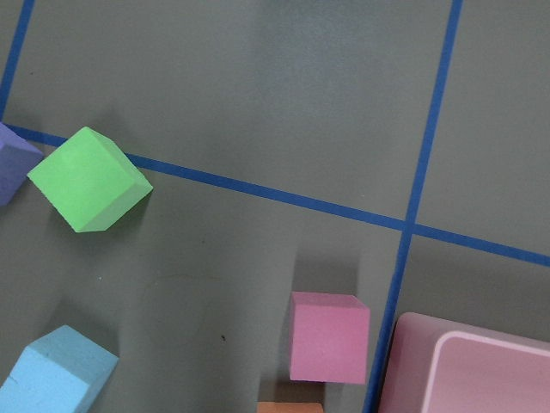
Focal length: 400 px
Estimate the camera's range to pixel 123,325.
roughly 0.368 m

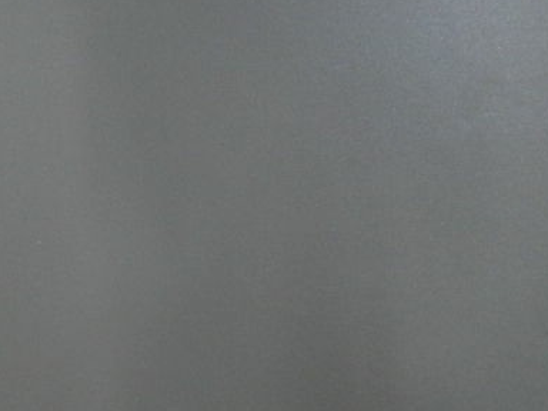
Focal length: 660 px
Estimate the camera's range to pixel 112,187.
roughly 0.381 m

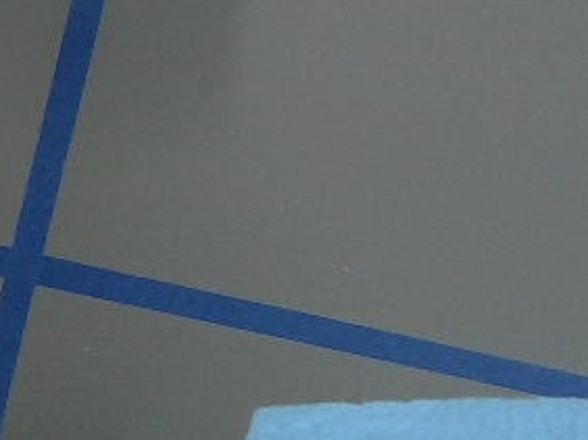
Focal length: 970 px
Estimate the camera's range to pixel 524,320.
roughly 0.326 m

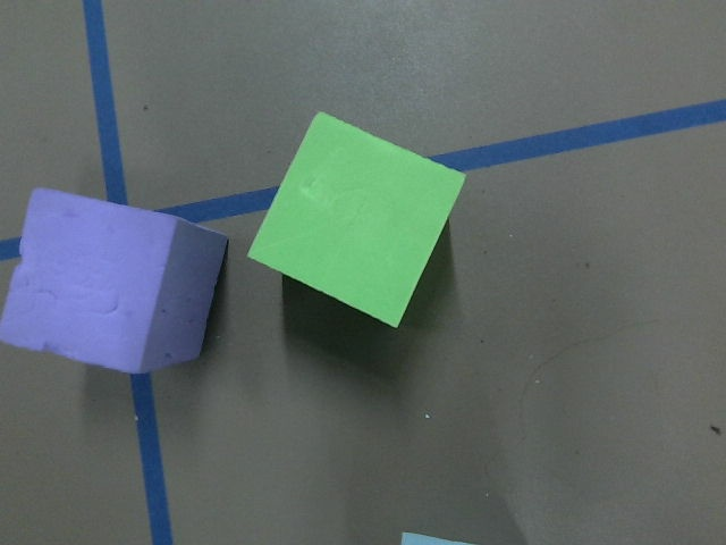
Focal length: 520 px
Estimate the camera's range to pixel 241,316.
roughly 0.249 m

